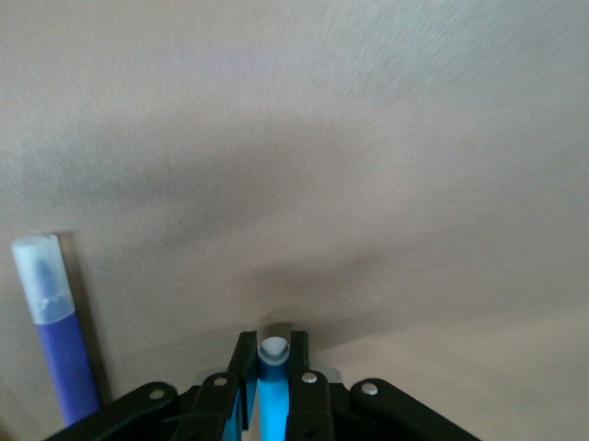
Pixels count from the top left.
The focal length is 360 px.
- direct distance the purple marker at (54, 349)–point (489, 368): 0.209 metres
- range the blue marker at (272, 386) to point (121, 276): 0.083 metres
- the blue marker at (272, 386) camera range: 0.141 metres
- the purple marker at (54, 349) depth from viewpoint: 0.156 metres
